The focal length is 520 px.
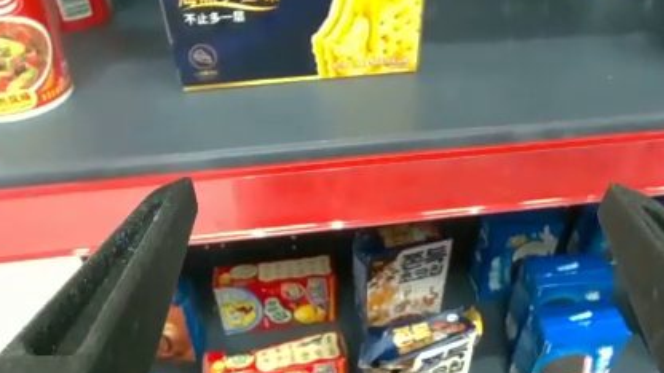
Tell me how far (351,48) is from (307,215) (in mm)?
120

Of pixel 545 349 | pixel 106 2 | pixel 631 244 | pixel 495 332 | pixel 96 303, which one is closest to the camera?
pixel 96 303

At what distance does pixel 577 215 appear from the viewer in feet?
2.195

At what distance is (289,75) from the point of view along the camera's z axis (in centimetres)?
34.6

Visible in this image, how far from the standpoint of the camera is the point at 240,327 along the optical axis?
665mm

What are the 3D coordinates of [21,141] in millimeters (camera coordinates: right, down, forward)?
(-172, -25, 298)

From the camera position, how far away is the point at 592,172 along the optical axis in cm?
30.2

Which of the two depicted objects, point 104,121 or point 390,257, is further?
point 390,257

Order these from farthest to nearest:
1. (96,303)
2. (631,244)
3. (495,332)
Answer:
(495,332) → (631,244) → (96,303)

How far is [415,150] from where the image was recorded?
294 mm

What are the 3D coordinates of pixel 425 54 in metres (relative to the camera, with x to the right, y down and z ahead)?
(0.067, -0.093, 0.376)

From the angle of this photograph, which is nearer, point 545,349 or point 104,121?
point 104,121

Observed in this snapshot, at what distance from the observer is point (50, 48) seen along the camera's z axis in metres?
0.314

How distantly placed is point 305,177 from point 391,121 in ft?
0.218

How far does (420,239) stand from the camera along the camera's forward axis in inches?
22.90

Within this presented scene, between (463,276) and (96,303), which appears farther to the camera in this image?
(463,276)

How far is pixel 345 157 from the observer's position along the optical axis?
0.292 metres

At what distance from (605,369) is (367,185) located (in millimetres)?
429

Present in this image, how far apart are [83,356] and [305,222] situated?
213mm

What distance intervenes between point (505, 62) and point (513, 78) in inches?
0.88

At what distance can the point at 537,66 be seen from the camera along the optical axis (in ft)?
1.201

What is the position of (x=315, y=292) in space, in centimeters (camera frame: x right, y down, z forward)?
(-2.1, 13.5, 65.2)

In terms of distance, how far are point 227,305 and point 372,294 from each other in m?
0.183
